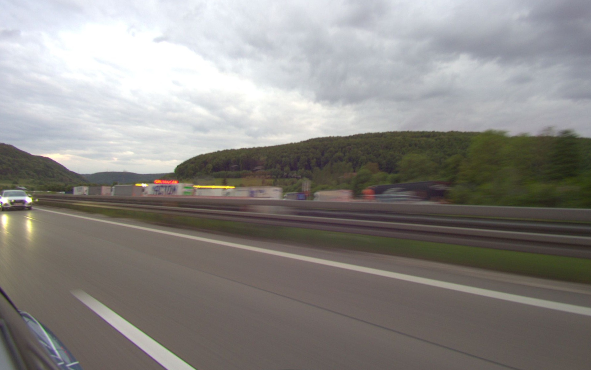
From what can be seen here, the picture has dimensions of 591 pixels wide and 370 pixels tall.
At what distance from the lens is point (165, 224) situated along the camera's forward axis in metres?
14.1

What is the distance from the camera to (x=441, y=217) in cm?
898

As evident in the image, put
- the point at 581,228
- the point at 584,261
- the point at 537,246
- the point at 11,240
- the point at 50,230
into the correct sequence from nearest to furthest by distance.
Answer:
1. the point at 537,246
2. the point at 584,261
3. the point at 581,228
4. the point at 11,240
5. the point at 50,230

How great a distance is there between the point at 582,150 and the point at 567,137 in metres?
4.41

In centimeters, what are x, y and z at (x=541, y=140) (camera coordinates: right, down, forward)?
(6320, -1056, 7743)

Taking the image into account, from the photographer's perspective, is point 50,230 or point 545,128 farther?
point 545,128

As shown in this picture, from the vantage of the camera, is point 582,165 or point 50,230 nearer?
point 50,230

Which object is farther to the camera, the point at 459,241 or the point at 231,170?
the point at 231,170

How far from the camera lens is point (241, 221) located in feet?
32.0

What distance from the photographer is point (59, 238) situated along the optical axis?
31.9 ft

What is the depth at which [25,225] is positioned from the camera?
13248mm

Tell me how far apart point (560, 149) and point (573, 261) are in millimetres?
91291

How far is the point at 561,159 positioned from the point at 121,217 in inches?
3779

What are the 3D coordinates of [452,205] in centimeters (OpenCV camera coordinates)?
(313, 40, 594)

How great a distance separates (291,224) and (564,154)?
94549mm

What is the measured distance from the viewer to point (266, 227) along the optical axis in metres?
11.1

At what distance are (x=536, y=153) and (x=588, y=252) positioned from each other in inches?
3739

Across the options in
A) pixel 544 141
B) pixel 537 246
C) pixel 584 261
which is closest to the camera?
pixel 537 246

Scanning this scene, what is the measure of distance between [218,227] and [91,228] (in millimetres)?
4972

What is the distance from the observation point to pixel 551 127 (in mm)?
77535

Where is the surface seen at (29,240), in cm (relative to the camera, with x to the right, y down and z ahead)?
(-782, 164, 920)

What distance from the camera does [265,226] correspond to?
35.5 ft

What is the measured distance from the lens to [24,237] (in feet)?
32.0
